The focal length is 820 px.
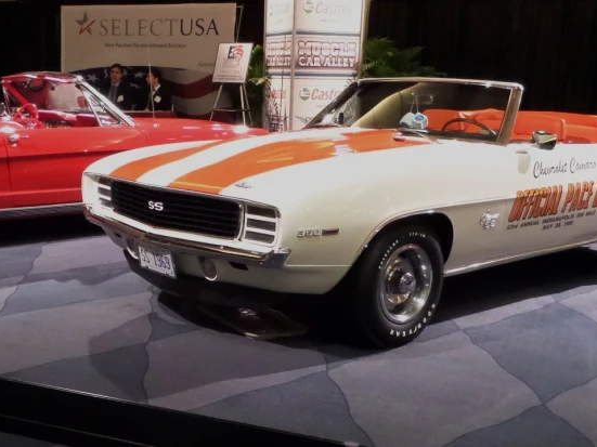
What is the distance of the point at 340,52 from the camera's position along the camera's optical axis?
26.1 ft

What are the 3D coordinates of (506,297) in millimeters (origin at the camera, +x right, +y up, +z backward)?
(1256, -448, -5114)

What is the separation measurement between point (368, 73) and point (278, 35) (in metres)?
1.80

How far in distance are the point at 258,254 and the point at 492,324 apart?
1.70 m

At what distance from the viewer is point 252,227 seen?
11.4 ft

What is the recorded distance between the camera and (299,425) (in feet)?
10.3

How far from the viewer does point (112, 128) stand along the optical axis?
6.20m

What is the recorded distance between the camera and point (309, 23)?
25.5 feet

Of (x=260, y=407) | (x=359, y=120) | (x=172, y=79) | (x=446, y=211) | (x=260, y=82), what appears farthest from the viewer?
(x=172, y=79)

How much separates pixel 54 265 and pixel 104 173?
1.55 metres

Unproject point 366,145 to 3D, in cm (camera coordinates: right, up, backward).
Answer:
(35, 40, -424)

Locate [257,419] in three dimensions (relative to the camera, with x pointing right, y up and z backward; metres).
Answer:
(-0.16, -0.76, -3.16)

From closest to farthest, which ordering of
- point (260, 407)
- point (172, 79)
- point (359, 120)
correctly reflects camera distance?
point (260, 407)
point (359, 120)
point (172, 79)

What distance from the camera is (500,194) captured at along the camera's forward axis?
13.9 ft

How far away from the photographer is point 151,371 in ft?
11.8

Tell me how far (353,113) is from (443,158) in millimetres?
1203

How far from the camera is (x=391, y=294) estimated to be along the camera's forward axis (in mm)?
3985

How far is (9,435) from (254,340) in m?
1.40

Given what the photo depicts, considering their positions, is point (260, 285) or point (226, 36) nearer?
point (260, 285)

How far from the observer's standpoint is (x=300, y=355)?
388 centimetres

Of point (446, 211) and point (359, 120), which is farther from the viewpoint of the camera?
point (359, 120)

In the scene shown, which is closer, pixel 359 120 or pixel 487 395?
pixel 487 395

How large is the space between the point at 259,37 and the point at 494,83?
731 centimetres
